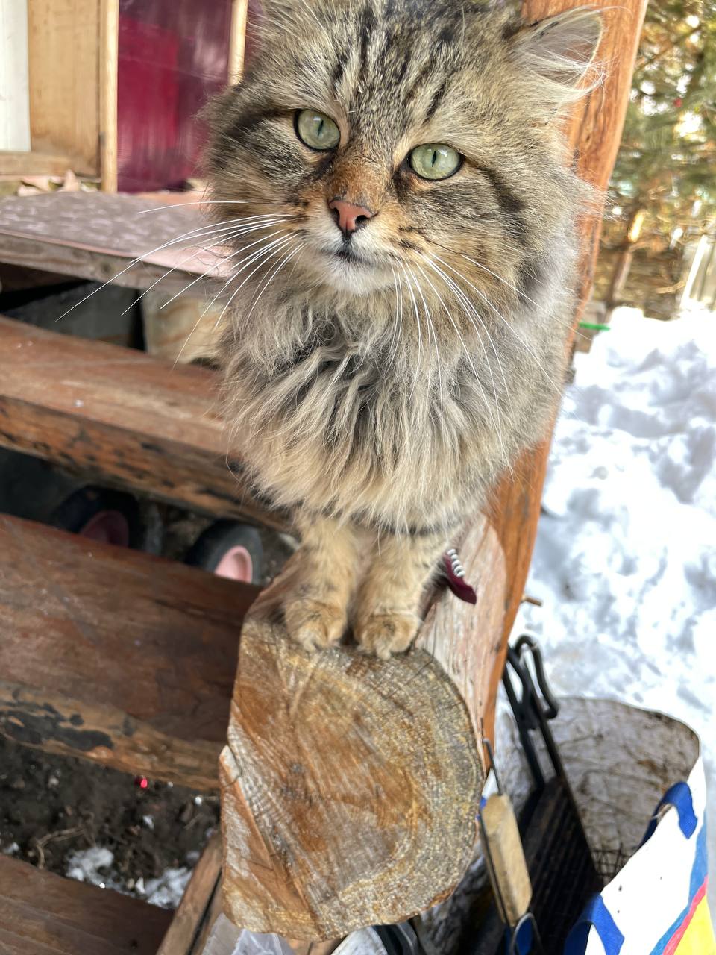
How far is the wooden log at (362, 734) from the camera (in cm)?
26.9
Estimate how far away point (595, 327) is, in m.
1.23
